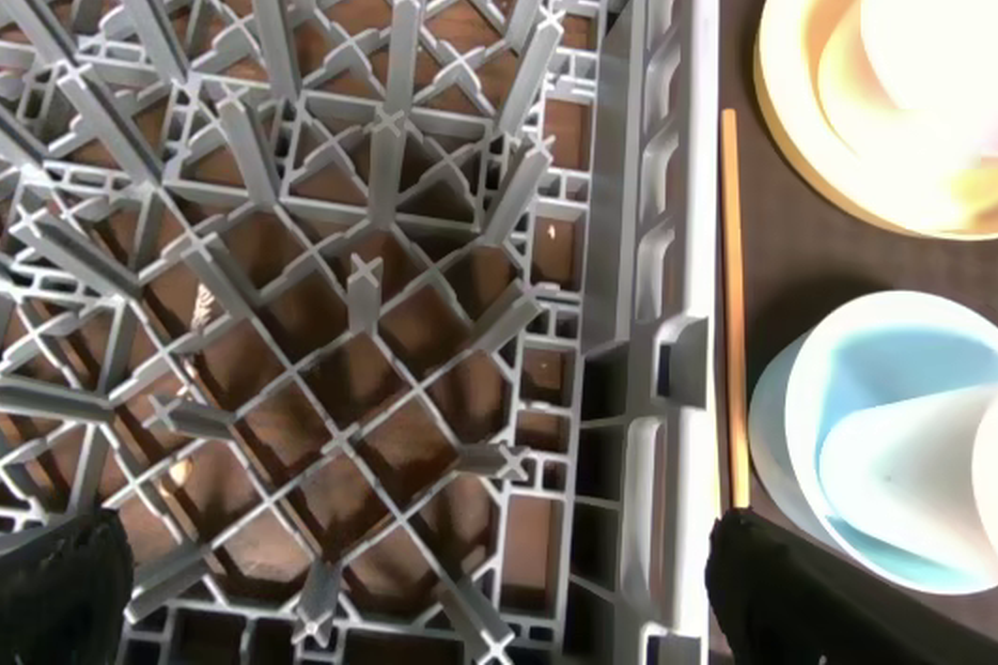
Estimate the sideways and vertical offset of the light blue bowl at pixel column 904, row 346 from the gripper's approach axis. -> Right: 21.7cm and down: 5.3cm.
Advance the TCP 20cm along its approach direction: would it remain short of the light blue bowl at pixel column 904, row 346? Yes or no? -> No.
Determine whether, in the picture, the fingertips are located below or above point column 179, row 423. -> Below.
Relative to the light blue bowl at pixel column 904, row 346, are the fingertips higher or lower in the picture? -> Lower.
